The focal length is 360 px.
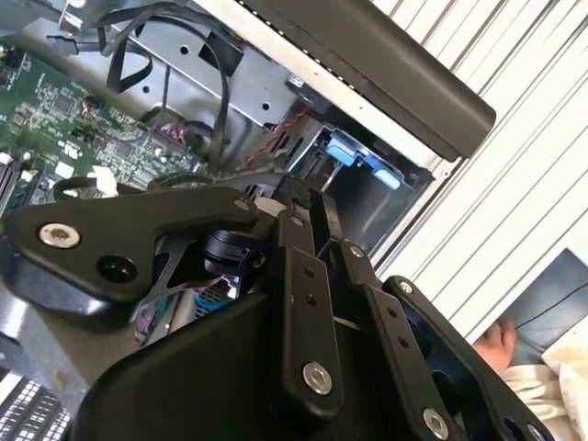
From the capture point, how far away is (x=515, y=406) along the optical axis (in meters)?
0.09

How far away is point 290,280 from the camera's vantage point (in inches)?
3.33

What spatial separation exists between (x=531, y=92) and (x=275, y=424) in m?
0.42

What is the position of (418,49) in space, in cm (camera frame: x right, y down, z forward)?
(6.2, -8.5, 17.8)

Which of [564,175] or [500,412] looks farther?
[564,175]

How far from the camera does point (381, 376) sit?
7.7 cm

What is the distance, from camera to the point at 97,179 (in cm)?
22.6

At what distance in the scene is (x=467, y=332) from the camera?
1.537ft

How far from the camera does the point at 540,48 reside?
1.133 feet

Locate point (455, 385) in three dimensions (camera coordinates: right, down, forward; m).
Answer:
(0.042, 0.043, 0.094)

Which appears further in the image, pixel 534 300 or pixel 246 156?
pixel 534 300

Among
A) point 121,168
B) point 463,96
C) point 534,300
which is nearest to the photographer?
point 463,96

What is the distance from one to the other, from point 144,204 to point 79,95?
0.904 feet

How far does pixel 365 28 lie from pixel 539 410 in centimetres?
73.1

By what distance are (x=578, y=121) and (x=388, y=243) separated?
12.32 inches

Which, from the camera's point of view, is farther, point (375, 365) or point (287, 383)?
point (375, 365)

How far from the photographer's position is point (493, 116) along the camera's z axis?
0.633ft

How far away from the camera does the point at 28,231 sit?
6.4cm

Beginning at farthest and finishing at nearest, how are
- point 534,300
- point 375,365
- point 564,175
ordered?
point 534,300 > point 564,175 > point 375,365

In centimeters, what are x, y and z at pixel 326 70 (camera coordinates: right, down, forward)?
(1.6, -7.2, 17.4)

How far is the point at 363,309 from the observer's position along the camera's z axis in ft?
0.32

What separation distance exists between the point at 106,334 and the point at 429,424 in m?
0.06

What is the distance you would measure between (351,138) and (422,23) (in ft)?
0.67
